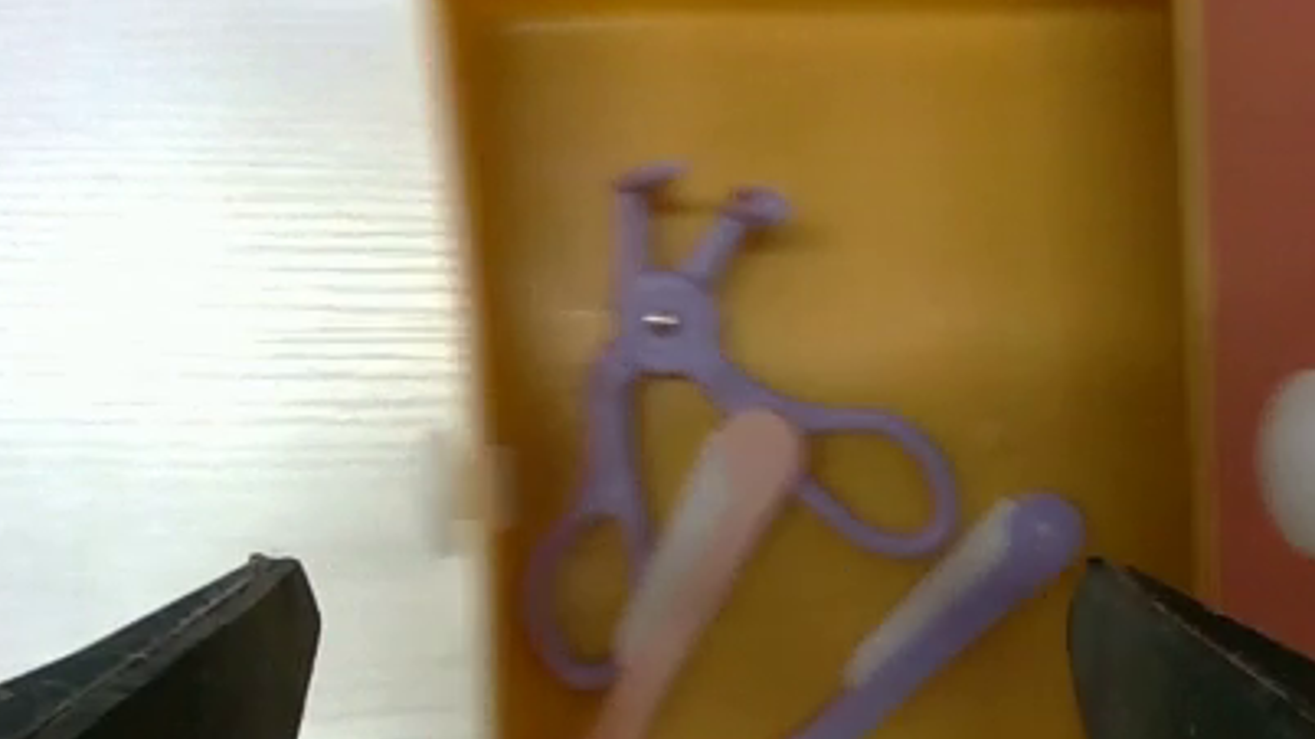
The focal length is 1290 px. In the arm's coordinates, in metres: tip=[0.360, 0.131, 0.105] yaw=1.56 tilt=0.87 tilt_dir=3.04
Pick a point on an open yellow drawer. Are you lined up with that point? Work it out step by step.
Open yellow drawer: pixel (1025, 184)
Where the gripper would land if lowered straight down: (634, 522)
Gap right in the image ≈ 0.077 m
Gap up in the image ≈ 0.067 m
Image right, in the arm's axes = (cos(yaw), sin(yaw)) = (cos(1.56), sin(1.56)) = (0.011, 1.000)
Image up, in the arm's axes = (-sin(yaw), cos(yaw)) = (-1.000, 0.011)
Move = gap right × image right + gap up × image up = 0.077 × (0.011, 1.000) + 0.067 × (-1.000, 0.011) = (-0.066, 0.078) m
Goal = tip + move = (0.360, 0.131) + (-0.066, 0.078) = (0.294, 0.209) m
Distance to move = √((-0.066)² + 0.078²) = 0.102 m
Lined up (within 0.02 m)? 0.102 ≥ 0.02, so no
